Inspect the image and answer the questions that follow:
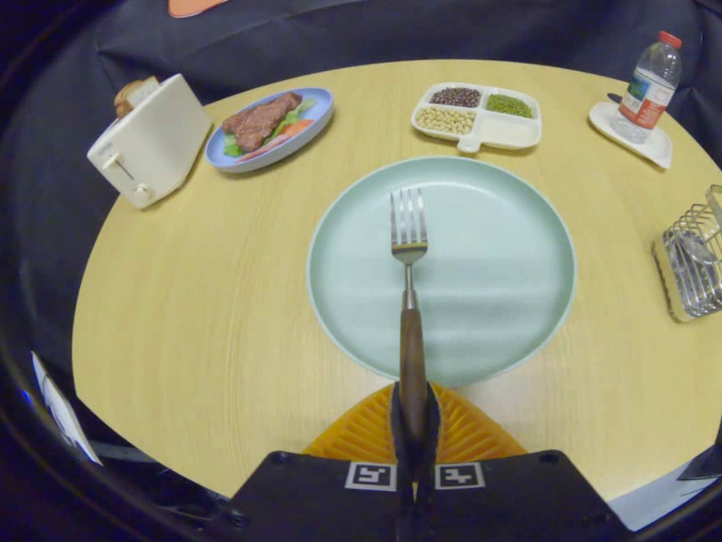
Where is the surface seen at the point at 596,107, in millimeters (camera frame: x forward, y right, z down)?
(266, 343, -292)

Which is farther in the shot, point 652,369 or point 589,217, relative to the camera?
point 589,217

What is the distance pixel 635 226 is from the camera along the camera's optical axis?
0.626 feet

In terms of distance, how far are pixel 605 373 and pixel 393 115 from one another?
0.421 meters

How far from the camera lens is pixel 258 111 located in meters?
0.363

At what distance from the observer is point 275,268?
0.273 metres

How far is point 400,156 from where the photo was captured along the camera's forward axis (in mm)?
305

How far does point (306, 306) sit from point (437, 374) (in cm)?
12.3

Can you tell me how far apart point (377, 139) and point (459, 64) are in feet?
1.130

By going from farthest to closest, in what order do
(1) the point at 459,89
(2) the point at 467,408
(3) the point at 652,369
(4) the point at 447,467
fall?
(1) the point at 459,89
(3) the point at 652,369
(2) the point at 467,408
(4) the point at 447,467

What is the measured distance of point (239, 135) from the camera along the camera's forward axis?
0.348m

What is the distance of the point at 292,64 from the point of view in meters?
0.529

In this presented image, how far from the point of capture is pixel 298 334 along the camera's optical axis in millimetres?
236

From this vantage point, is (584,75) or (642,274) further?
(584,75)

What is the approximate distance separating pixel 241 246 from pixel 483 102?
369mm

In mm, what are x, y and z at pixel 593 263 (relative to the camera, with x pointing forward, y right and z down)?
(193, 197, -5)

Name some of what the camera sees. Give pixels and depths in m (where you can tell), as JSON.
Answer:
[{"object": "wire holder", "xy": [708, 265]}, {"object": "plate", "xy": [505, 289], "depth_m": 0.203}, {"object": "table", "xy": [197, 316], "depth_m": 0.273}]

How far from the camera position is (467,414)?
0.337ft
